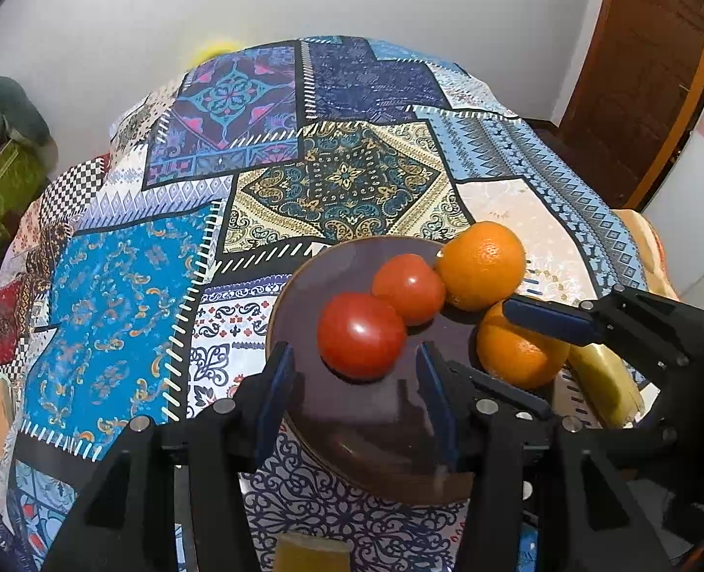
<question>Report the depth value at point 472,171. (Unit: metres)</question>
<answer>0.307 metres</answer>
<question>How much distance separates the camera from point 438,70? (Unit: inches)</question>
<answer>15.6 inches</answer>
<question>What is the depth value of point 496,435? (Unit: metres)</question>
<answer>0.064 metres</answer>
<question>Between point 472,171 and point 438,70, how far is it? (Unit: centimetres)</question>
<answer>24.8 centimetres</answer>
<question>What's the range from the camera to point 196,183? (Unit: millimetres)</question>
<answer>294 millimetres</answer>
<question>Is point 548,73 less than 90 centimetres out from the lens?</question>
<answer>Nope</answer>
